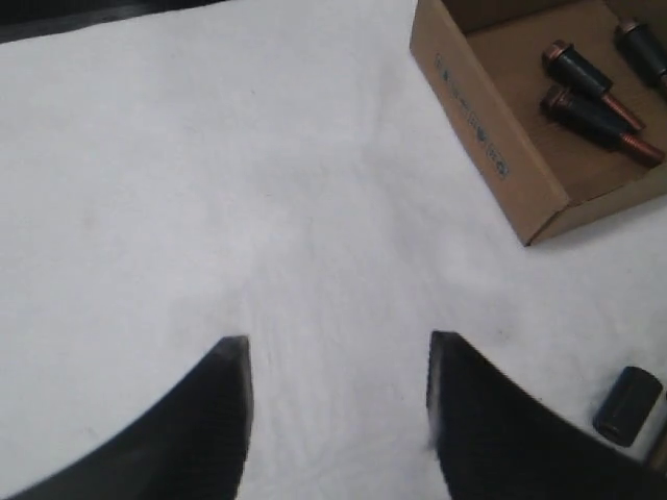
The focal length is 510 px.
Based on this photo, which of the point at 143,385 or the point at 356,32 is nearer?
the point at 143,385

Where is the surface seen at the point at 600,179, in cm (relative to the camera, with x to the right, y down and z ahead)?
(15.6, -2.8, 30.3)

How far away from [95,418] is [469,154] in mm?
245

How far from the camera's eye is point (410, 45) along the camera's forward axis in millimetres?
339

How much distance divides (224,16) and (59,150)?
143 mm

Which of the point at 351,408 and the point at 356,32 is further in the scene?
the point at 356,32

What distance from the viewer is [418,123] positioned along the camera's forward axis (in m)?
0.326

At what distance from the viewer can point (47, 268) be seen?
279 mm

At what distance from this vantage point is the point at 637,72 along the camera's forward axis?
0.334 m

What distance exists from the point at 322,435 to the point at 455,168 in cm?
17.0

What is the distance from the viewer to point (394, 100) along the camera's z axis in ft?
1.093

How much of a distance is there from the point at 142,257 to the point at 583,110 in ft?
0.870

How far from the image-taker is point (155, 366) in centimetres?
25.8

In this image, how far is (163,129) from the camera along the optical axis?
1.047ft

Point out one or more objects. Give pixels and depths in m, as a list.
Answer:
- cardboard box (490, 146): 0.281 m

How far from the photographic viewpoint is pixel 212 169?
30.8 centimetres

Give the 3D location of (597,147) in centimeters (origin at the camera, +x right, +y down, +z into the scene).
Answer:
(15.8, -4.8, 31.1)

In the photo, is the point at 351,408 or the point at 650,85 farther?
the point at 650,85
